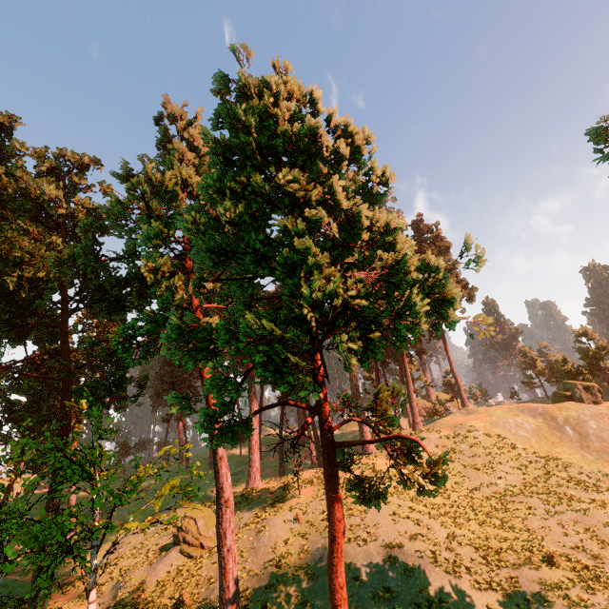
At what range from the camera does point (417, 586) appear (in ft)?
51.7

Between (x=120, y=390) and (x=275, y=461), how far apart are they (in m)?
33.5

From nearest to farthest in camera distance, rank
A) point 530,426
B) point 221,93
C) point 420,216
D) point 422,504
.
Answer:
1. point 221,93
2. point 422,504
3. point 530,426
4. point 420,216

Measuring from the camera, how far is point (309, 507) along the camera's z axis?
2250 centimetres

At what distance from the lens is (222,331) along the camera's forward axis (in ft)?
24.2

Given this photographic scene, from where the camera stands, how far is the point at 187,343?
810cm

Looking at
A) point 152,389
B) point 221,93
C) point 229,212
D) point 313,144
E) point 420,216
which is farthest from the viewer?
point 152,389

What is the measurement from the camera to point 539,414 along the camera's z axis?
3469cm

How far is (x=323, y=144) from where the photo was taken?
9.08m

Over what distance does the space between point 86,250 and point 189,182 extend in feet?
25.0

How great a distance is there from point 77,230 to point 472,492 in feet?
111

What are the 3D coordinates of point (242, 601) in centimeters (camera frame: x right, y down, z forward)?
(-334, 1593, 1631)

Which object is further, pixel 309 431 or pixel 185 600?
pixel 309 431

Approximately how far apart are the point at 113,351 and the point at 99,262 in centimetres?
663

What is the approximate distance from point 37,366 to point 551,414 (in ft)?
187

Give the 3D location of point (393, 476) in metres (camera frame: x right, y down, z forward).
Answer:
(7.20, 13.90, 24.64)

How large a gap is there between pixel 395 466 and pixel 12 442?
71.9ft

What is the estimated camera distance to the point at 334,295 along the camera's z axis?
5.95m

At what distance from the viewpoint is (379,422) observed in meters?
9.17

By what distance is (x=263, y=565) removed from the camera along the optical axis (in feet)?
59.3

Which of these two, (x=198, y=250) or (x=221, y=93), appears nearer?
(x=198, y=250)

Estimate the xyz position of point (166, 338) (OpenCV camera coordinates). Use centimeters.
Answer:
(-367, 90, 807)

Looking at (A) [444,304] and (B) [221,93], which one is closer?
(A) [444,304]
